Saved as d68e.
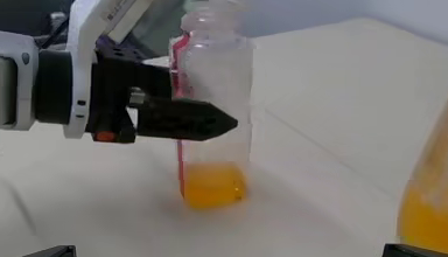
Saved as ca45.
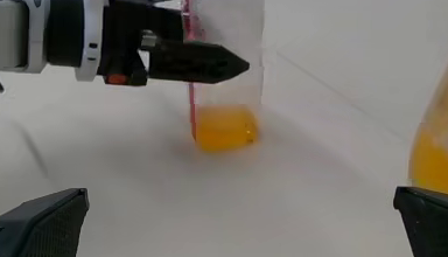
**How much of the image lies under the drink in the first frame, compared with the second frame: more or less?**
less

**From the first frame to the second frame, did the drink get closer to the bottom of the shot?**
no

